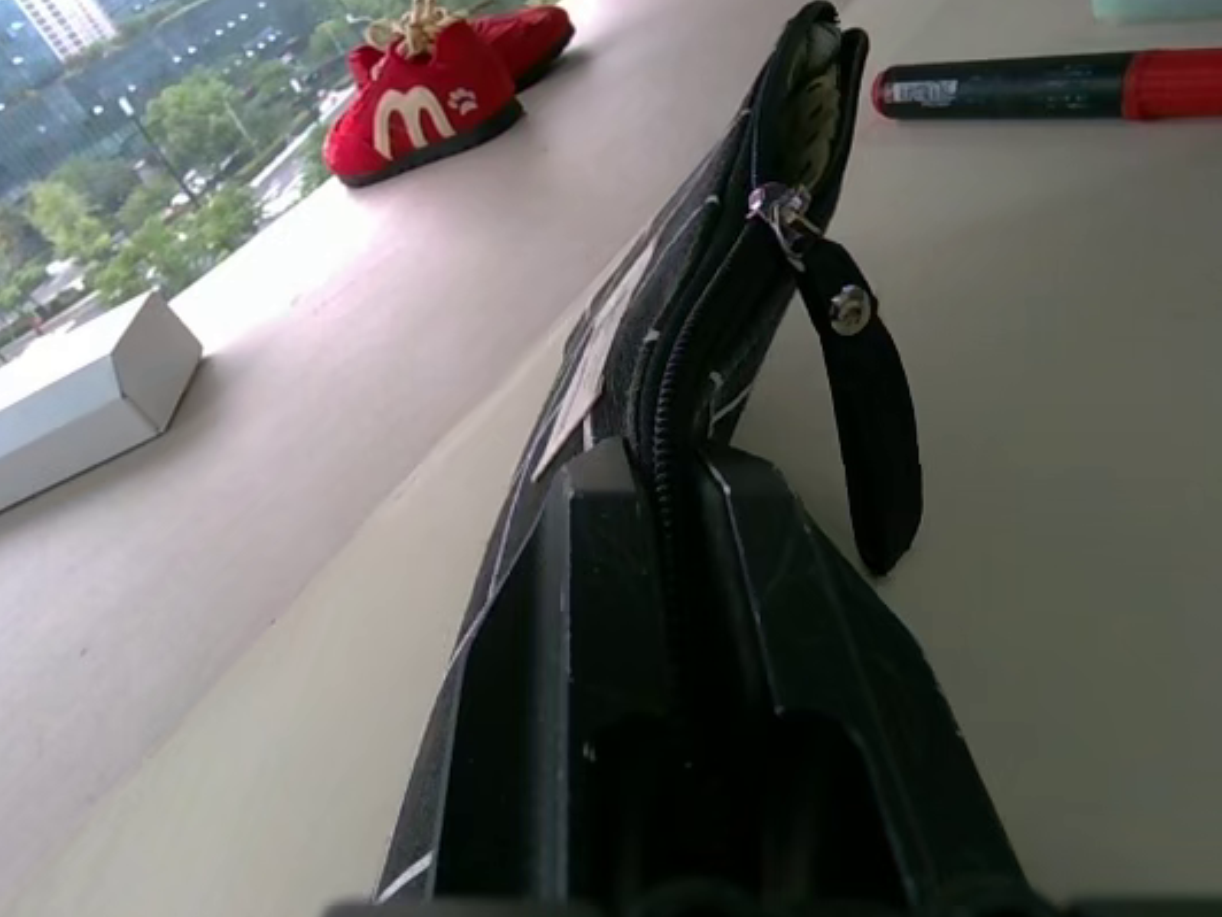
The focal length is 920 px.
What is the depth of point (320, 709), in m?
0.207
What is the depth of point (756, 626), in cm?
6.6
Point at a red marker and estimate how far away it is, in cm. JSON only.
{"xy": [1151, 83], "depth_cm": 23.5}
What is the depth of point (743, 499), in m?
0.076
